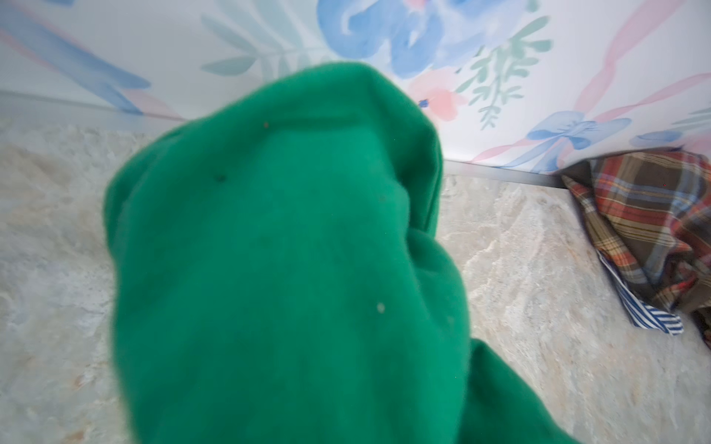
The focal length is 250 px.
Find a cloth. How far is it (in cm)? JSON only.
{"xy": [643, 195], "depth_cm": 35.9}
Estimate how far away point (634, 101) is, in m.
0.29
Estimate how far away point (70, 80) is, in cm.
19.1
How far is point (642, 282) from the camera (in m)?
0.36
